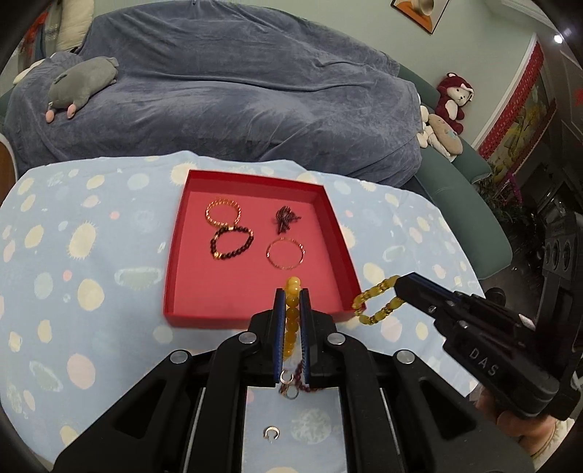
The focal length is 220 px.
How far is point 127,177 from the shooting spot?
333 mm

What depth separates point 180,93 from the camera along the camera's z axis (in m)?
0.708

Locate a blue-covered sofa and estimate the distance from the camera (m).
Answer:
(237, 91), 0.821 m

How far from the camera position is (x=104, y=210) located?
27.6cm

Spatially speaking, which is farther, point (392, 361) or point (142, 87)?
point (142, 87)

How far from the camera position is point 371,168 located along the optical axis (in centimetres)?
105.4

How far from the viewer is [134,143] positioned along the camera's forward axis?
0.639 m

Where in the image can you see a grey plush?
(78, 86)

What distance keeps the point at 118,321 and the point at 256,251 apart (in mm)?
223

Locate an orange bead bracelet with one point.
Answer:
(290, 320)

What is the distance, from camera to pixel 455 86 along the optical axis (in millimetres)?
1331

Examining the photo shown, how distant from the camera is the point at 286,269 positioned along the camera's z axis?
32.8cm

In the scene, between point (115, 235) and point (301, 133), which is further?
point (301, 133)

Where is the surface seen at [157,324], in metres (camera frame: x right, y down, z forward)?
(-0.161, 0.105, 0.219)

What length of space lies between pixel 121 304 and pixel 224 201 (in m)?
0.235

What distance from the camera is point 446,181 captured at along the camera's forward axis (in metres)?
1.050

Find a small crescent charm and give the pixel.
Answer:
(272, 433)

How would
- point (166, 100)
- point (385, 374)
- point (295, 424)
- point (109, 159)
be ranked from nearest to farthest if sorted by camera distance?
point (385, 374)
point (295, 424)
point (109, 159)
point (166, 100)

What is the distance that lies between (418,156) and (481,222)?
0.537 metres

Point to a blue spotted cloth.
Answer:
(73,255)

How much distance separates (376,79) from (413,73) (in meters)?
0.666

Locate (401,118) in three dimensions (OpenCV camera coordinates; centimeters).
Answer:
(66.2, -71.6, 110.7)
